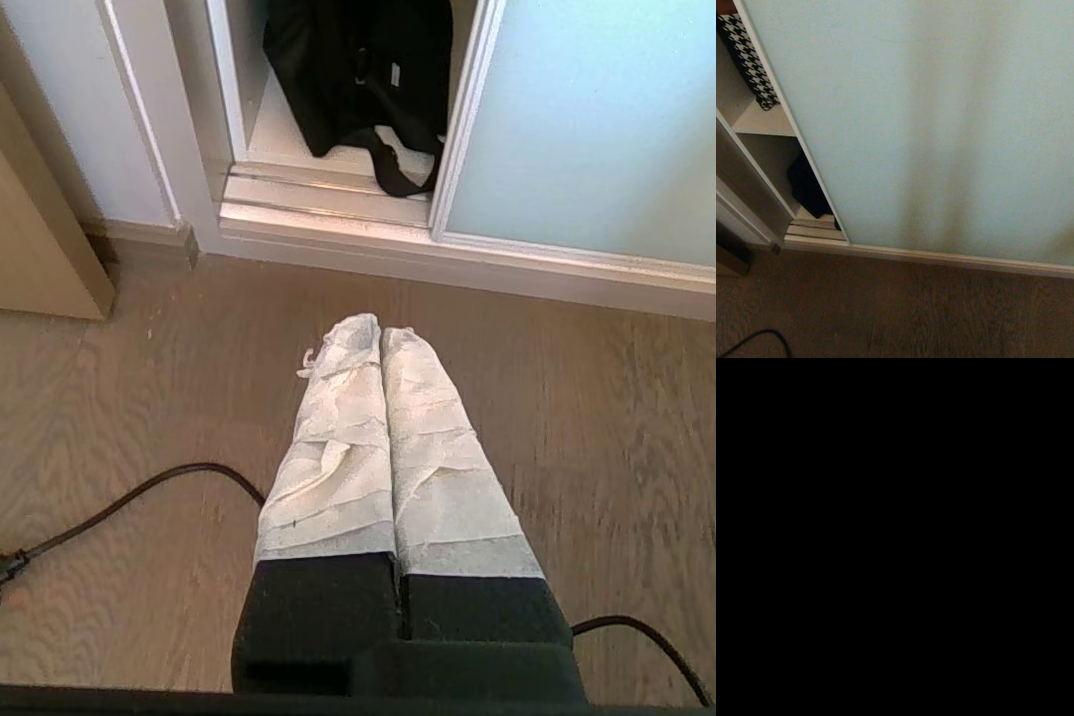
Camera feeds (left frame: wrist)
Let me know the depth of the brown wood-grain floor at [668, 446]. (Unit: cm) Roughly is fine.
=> ~78 centimetres
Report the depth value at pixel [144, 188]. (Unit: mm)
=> ~720 millimetres
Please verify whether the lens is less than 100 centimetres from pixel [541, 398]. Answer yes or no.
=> yes
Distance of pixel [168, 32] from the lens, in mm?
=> ~544 millimetres
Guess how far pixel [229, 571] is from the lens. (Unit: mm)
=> ~685 millimetres
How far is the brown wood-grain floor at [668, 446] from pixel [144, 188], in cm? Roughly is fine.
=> ~68 centimetres
